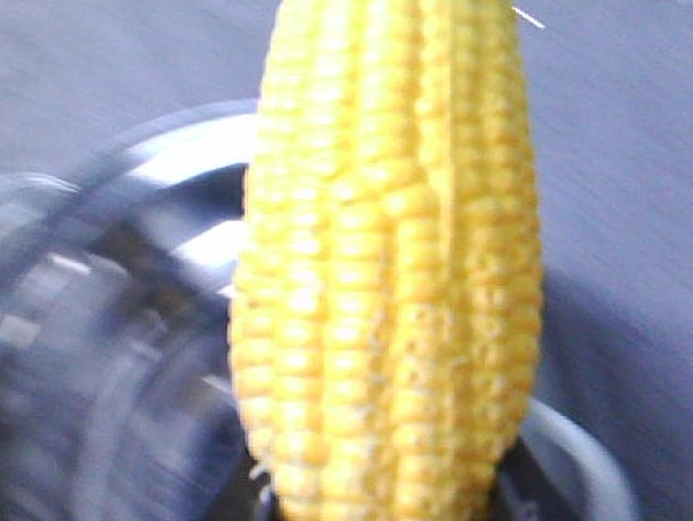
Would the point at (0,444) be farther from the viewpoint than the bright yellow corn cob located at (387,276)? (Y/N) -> Y.
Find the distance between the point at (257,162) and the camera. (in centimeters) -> 10.1 centimeters.
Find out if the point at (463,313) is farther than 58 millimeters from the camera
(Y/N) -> Y.
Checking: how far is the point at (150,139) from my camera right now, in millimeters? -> 373 millimeters.
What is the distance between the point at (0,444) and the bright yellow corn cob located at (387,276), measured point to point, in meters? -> 0.301 meters.
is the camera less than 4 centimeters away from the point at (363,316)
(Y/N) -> N.
